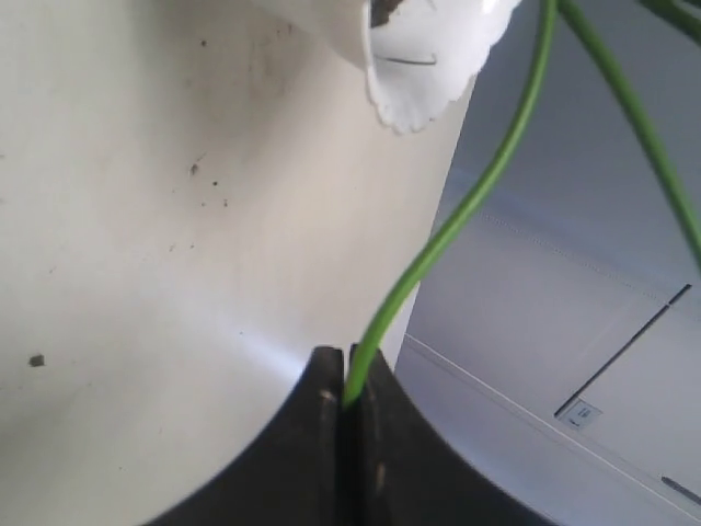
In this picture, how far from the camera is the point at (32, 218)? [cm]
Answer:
16.4 centimeters
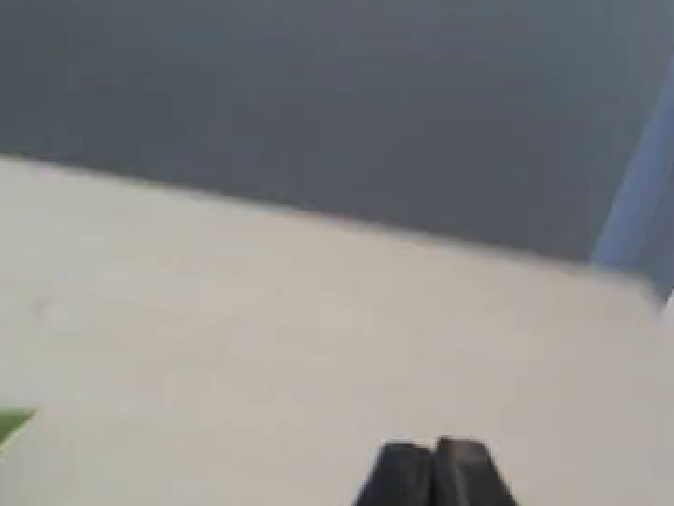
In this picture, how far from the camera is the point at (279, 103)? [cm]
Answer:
98.3 centimeters
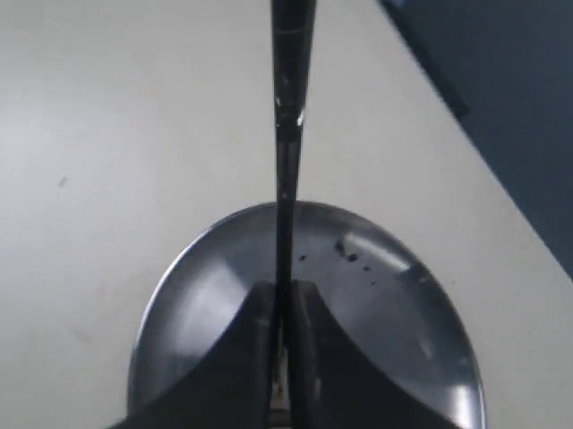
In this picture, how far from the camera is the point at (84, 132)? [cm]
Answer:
36.0 centimeters
